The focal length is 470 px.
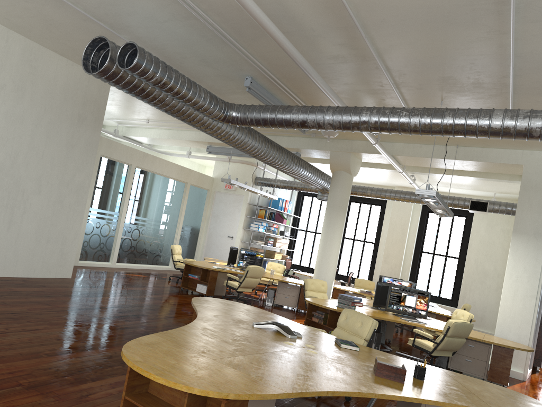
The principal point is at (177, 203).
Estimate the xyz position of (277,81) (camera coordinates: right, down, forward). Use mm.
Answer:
(1731, -2103, 8093)

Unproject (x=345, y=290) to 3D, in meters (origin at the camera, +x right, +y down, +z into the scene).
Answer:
(4.66, 2.40, 12.96)

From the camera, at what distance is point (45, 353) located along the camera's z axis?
5116 mm

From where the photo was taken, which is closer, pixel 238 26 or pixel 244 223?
pixel 238 26

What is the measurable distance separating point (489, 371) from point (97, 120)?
8.74 m

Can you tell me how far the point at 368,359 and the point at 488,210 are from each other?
972cm

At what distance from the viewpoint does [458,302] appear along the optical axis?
1554 cm

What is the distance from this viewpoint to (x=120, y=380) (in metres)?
4.76

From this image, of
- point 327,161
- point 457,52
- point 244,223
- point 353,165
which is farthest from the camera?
point 244,223

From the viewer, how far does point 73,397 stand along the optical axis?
4.12m

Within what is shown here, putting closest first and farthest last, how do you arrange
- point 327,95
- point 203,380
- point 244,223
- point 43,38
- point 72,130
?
point 203,380 < point 327,95 < point 43,38 < point 72,130 < point 244,223

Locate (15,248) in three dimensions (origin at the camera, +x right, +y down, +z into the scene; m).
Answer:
(-3.12, 0.86, 9.04)

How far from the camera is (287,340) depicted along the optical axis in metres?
4.68

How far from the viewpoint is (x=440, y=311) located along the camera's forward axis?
1180 centimetres

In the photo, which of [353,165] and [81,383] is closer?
[81,383]

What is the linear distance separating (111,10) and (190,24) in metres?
1.13

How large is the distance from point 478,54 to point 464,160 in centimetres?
490

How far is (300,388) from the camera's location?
3193 millimetres

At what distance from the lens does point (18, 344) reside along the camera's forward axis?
17.2 ft

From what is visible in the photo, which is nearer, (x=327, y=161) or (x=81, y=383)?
(x=81, y=383)

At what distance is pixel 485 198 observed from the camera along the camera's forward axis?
15.5 meters

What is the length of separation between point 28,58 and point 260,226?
33.3ft

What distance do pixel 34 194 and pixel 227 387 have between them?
7155mm
